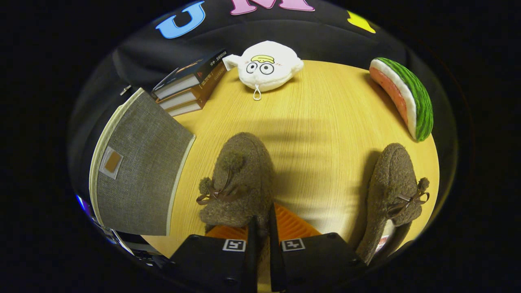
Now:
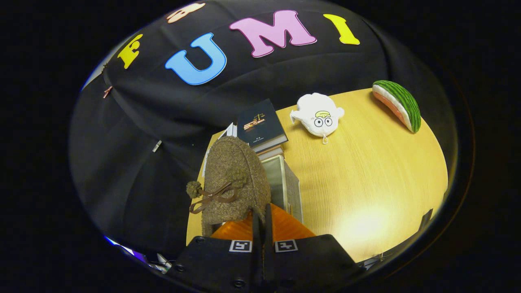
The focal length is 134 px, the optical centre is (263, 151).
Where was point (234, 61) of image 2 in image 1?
[211, 18]
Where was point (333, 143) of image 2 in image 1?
[269, 101]
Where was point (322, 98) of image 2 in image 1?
[280, 48]
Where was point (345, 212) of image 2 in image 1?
hidden
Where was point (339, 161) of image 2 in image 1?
[259, 125]
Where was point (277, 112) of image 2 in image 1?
hidden
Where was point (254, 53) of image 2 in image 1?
[233, 11]
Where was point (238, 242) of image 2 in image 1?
on the gripper
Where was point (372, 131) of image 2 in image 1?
[341, 101]
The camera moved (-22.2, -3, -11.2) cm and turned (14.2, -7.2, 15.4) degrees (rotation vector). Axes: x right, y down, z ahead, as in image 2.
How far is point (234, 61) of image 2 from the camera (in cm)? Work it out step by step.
Match in image 1: (211, 18)
Lens distortion: too large to triangulate
Depth by eye ≈ 52.1 cm
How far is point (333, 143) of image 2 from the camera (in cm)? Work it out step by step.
Match in image 1: (269, 101)
Lens distortion: too large to triangulate
Depth by eye ≈ 42.5 cm
